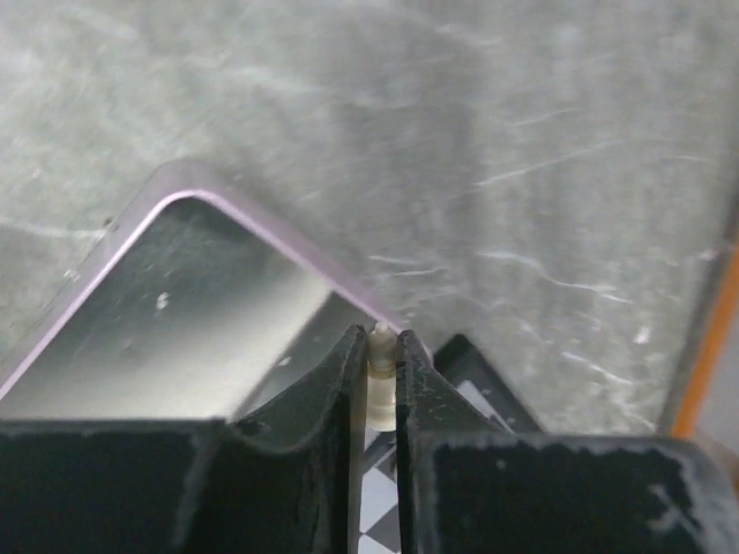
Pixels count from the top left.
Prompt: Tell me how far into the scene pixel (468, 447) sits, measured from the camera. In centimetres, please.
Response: approx. 3 centimetres

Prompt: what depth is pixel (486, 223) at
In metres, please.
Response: approx. 0.24 metres

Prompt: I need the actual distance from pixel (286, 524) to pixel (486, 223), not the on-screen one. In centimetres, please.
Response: approx. 21 centimetres

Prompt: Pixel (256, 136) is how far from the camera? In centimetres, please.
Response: approx. 19 centimetres

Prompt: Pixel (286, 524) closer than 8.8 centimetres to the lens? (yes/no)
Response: yes

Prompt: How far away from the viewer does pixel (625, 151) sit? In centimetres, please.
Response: approx. 26 centimetres

